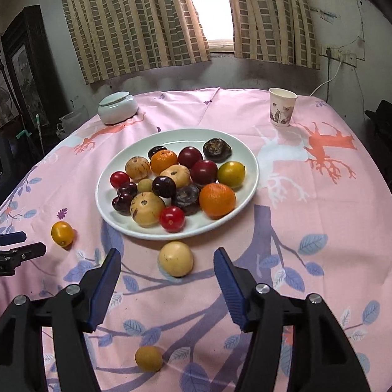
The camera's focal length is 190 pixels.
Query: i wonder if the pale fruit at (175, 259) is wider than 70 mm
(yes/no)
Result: No.
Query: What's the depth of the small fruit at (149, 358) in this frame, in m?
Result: 0.130 m.
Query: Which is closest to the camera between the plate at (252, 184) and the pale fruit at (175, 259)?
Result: The pale fruit.
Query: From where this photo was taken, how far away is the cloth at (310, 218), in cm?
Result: 20.2 cm.
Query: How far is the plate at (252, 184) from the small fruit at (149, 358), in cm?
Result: 23.8 cm.
